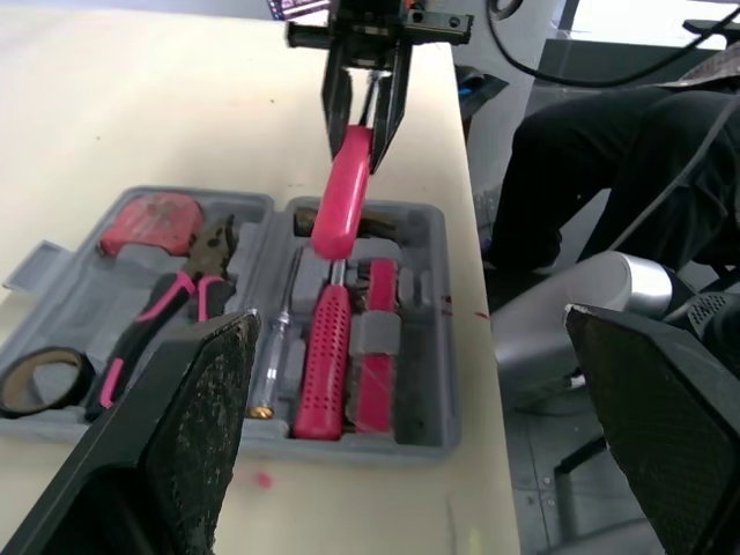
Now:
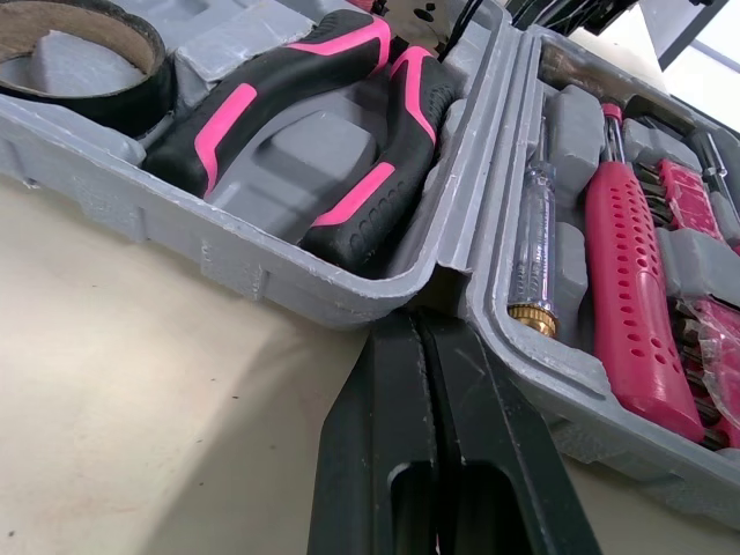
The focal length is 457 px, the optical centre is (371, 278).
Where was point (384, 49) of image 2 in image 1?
[188, 287]
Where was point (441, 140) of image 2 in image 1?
hidden
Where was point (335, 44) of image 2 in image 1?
[158, 306]
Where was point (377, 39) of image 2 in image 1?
[181, 287]
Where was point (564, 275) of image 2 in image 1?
[286, 376]
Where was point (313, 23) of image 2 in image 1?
[150, 292]
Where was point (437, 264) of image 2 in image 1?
hidden
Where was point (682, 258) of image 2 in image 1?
[360, 334]
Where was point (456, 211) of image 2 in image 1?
hidden
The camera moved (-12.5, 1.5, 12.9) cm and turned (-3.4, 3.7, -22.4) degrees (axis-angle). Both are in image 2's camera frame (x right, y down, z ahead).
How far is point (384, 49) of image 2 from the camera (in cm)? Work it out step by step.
In image 1: (188, 287)
Lens distortion: small
Without the rotation = (188, 287) rotated by (3.4, -3.7, 22.4) degrees = (169, 182)
Parallax in x = 169 - 384 = -215 px
Pixels from centre = 169 - 371 = -202 px
Depth = (focal length × move right - pixels from centre × move ahead) / parallax = (457 × (-12.5) - (-202) × 12.9) / (-215) = (-5712.5 - (-2605.8)) / (-215) = -3106.7 / (-215) = 14.4 cm
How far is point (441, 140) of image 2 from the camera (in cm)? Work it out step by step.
In image 1: hidden, so can't triangulate
Estimated depth ≈ 12.9 cm
